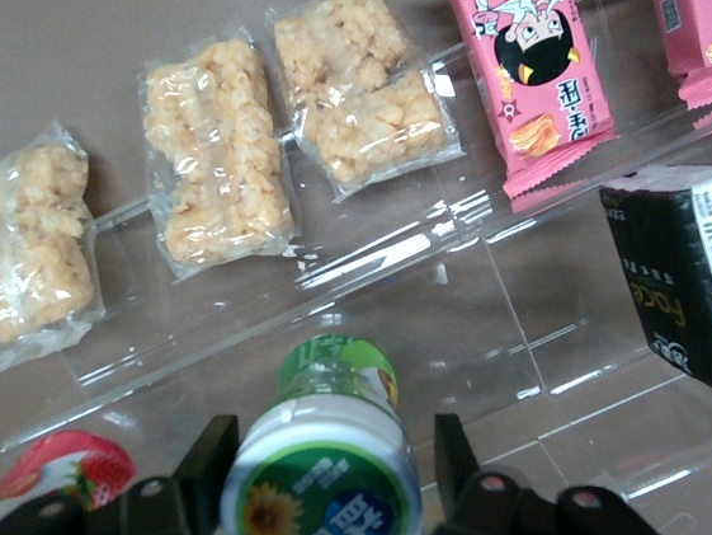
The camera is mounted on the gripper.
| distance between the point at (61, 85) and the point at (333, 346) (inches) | 8.9 |
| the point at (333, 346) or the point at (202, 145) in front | point at (333, 346) |
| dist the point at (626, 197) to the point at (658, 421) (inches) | 7.9 |
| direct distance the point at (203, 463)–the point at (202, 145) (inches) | 6.7 |
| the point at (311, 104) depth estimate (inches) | 9.4 |
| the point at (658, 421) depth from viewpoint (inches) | 11.7 |
